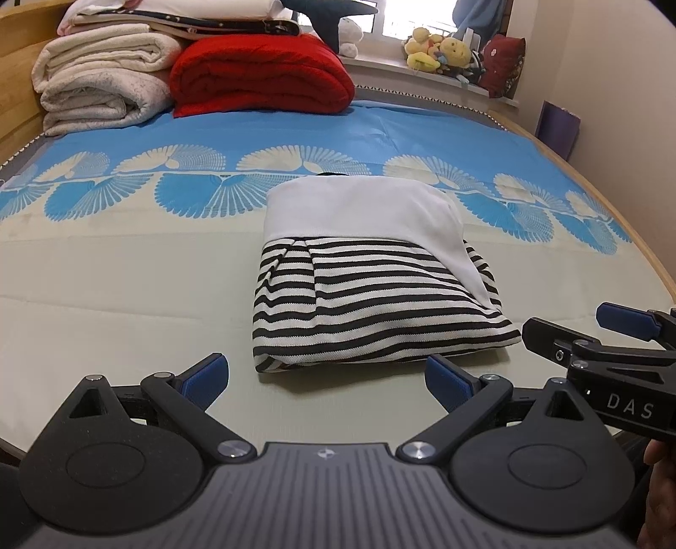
- Is it pixel (339,284) or the bed @ (126,286) that's farther from the camera?
- the bed @ (126,286)
- Is the distance from the camera to the folded striped garment @ (372,304) greater than the distance to pixel (412,137)?
- no
- Find the depth of pixel (132,243). Use centimeters. Round it.
- 39 cm
- What depth does the camera see pixel (499,352) at, in centimeters? Round it.
- 33 cm
- How far off is pixel (512,265) from whoever took this picture, in centimeters? Round it.
- 46 cm
- farther from camera: pixel (369,38) or pixel (293,463)?
- pixel (369,38)
